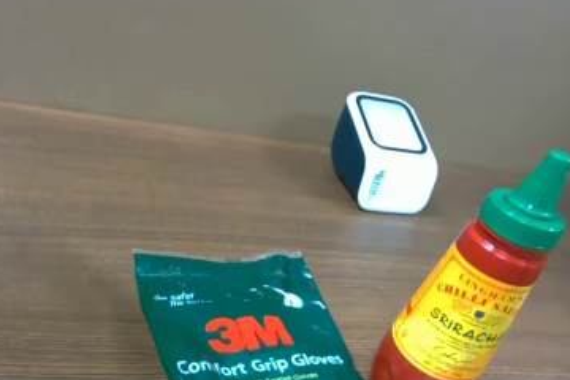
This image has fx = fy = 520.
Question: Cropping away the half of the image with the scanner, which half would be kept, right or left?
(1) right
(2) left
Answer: 2

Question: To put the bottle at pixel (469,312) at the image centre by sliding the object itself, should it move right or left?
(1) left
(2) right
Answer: 1

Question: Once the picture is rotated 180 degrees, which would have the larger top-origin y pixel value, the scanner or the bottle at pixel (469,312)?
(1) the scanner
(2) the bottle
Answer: 1

